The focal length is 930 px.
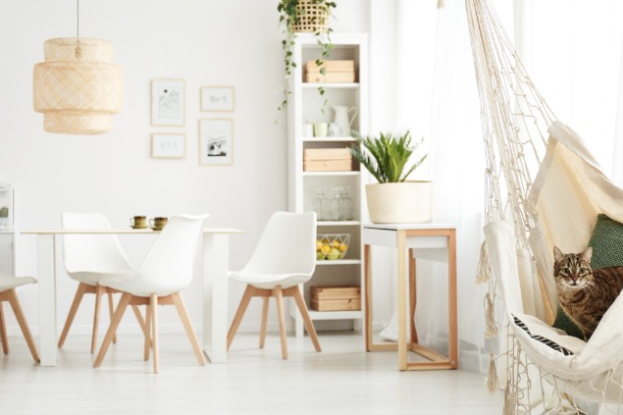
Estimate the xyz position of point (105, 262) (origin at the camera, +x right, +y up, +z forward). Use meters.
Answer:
(-1.33, -0.35, 5.96)

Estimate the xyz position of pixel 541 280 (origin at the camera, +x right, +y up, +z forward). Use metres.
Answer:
(0.68, -0.21, 2.76)

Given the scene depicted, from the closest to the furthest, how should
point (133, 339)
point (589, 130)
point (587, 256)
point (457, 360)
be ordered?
point (587, 256) → point (589, 130) → point (457, 360) → point (133, 339)

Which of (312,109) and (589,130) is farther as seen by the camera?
(312,109)

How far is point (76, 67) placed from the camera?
5.14 metres

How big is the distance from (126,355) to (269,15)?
262 centimetres

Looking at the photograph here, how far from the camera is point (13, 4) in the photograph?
6.33m

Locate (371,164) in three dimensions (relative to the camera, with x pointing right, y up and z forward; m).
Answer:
(0.36, 0.26, 5.54)

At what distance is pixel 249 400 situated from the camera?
415cm

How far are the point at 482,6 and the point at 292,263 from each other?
11.1 ft

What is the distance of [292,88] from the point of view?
6322 millimetres

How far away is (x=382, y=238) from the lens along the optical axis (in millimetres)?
5293

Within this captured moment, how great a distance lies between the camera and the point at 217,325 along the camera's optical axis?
5.18m

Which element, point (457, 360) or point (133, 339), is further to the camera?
point (133, 339)

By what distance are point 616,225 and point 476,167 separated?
7.49 feet

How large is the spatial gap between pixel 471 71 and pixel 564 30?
0.99 m

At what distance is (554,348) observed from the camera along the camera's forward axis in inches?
89.8

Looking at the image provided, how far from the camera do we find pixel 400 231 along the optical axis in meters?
4.94

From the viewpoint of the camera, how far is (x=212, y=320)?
17.1ft

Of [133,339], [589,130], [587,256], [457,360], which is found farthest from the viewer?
[133,339]

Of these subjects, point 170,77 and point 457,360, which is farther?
point 170,77

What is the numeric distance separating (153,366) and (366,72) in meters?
2.56

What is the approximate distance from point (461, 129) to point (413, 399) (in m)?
1.65
